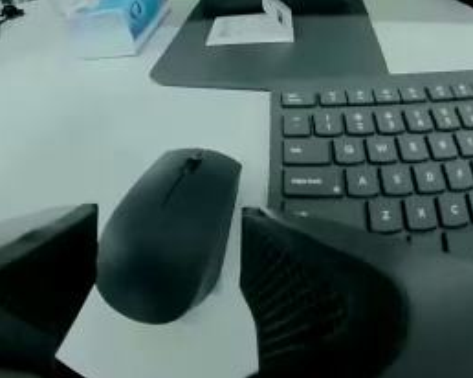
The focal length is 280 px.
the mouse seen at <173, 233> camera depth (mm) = 138
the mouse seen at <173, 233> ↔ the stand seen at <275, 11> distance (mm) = 224
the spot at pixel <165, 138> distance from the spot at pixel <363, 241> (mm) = 169
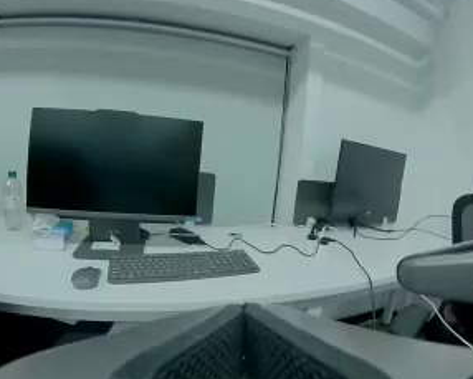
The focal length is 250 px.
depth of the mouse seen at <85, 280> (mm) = 513
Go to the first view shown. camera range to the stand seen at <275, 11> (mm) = 234
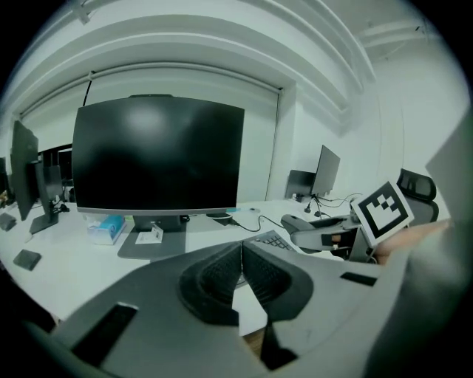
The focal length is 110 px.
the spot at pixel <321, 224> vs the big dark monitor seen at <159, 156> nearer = spot at pixel <321, 224>
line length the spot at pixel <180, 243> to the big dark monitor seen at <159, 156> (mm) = 270
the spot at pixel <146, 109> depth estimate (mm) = 199
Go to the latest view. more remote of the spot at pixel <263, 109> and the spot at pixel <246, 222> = spot at pixel <263, 109>
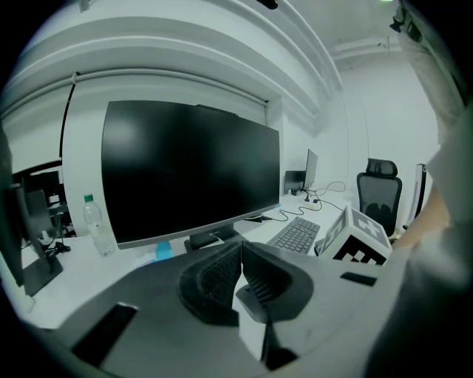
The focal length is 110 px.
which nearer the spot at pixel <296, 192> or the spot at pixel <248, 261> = spot at pixel <248, 261>
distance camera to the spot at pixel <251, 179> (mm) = 353
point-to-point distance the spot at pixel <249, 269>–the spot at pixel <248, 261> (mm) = 8
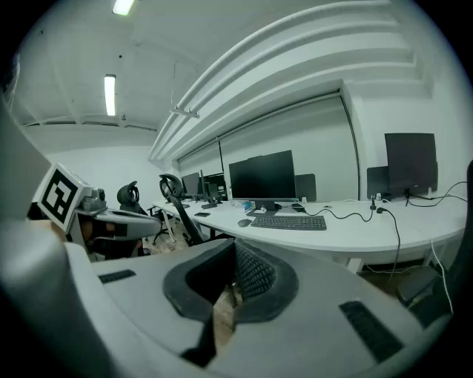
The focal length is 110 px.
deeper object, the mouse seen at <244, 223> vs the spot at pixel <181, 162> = spot at pixel <181, 162>
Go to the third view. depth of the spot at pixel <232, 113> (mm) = 283
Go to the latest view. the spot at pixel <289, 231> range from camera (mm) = 531
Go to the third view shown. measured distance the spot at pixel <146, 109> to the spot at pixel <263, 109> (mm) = 937
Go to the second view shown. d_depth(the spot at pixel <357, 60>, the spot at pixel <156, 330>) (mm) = 1227
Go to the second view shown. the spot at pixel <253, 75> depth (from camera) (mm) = 1345
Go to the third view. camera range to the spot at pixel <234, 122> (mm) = 291
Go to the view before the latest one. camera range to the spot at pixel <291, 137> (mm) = 1078
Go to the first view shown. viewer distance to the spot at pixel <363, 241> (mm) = 72
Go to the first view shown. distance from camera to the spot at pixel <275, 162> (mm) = 168
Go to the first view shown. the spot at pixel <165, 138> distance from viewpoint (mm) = 208
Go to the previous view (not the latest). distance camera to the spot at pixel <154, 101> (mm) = 173
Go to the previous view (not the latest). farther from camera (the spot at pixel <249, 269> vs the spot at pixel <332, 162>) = spot at pixel <332, 162>
